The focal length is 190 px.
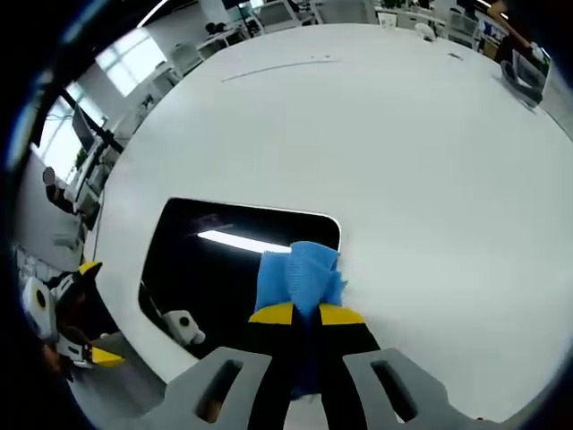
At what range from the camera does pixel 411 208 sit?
141 mm

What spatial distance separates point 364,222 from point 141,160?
492mm

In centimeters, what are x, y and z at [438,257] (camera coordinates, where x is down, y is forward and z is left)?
(3.1, 11.9, -11.3)

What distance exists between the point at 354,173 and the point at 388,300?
0.114 m

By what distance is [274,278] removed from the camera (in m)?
0.117

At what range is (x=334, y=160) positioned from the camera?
0.581 feet

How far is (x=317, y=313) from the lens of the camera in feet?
0.323

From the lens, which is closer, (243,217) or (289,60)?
(243,217)

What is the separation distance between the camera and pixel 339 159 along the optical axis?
177 millimetres

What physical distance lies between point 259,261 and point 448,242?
161mm

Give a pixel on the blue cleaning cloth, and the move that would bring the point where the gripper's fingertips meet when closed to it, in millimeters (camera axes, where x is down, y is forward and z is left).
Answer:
(299,273), offset (-23, -19, 10)

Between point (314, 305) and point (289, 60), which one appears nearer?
point (314, 305)

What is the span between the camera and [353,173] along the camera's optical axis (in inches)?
6.57

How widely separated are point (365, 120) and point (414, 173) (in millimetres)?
88

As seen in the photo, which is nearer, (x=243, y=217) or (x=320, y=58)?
(x=243, y=217)

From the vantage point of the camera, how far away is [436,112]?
17.4 cm

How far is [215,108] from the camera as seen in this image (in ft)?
0.972

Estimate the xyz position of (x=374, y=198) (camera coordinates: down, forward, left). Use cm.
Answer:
(-1.7, 15.2, -6.6)
